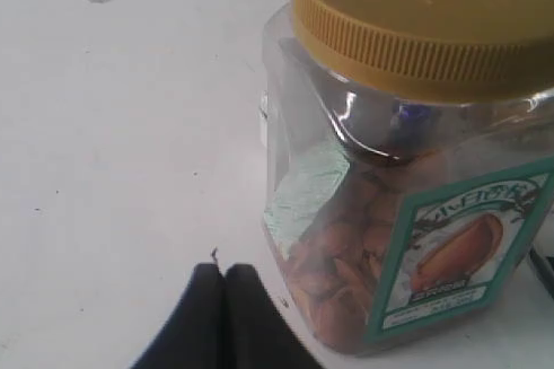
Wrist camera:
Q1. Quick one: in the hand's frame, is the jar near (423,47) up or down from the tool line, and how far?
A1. Up by 0.048 m.

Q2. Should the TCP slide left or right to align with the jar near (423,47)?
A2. Right.

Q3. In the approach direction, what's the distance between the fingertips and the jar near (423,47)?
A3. 0.037 m.

